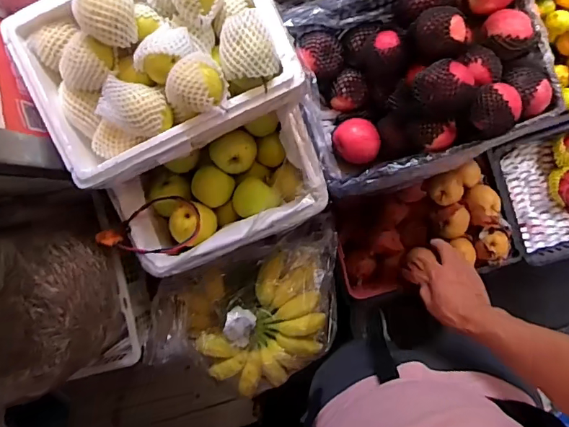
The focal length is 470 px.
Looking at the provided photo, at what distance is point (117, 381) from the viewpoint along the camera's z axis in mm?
1570

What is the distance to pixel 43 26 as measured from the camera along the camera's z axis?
2.489 feet

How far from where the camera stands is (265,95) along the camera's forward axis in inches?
27.87

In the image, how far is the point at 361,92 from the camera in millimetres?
949

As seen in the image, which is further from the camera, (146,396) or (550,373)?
(146,396)

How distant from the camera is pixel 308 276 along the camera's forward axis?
37.69 inches

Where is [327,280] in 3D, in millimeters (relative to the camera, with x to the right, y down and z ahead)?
(94, 147, 1039)

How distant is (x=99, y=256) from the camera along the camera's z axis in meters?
0.882

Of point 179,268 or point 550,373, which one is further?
point 179,268

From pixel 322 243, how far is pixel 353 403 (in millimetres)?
430

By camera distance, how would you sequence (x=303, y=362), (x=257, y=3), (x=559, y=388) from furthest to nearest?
(x=303, y=362), (x=257, y=3), (x=559, y=388)

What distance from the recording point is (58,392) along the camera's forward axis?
1.316 metres

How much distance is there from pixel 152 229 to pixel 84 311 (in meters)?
0.178

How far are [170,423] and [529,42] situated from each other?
1578 mm

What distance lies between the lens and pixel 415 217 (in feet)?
4.259

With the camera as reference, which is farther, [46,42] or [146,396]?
[146,396]

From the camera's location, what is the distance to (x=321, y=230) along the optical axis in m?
1.036

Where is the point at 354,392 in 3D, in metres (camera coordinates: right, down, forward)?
(0.101, 0.257, 0.678)

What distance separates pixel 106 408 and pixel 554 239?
145.7cm

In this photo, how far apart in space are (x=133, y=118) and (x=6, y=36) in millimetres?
234

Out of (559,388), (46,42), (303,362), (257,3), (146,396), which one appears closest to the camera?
(559,388)

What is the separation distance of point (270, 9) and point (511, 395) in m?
0.647

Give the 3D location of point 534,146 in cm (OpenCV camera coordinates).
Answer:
(69.9, -18.8, 128.5)
